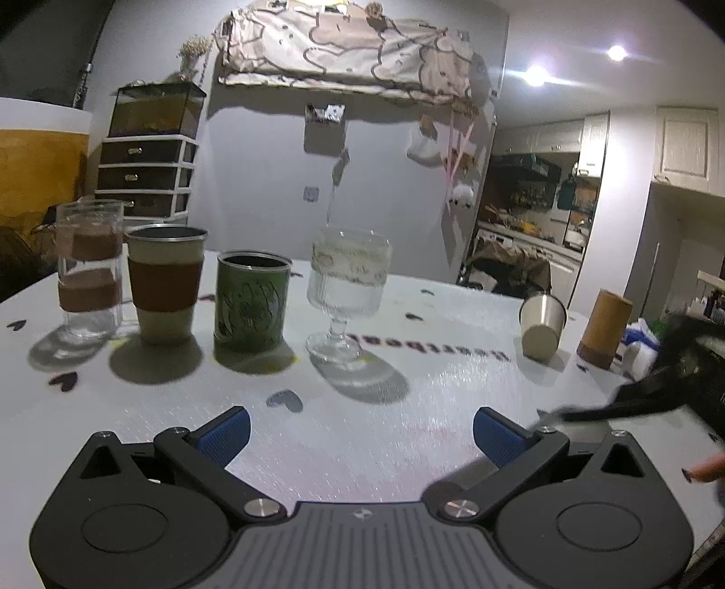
Q: Is it pixel column 197, row 246 or pixel column 539, row 182 that's farther from the camera?
A: Farther: pixel column 539, row 182
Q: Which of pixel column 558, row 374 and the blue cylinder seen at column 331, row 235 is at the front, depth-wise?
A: I can't tell, because I don't see any blue cylinder.
Q: Find the tabletop and give the pixel.
A: column 408, row 435
Q: Compute the depth of pixel column 220, row 152 in camera coordinates.
A: Maybe 1030 millimetres.
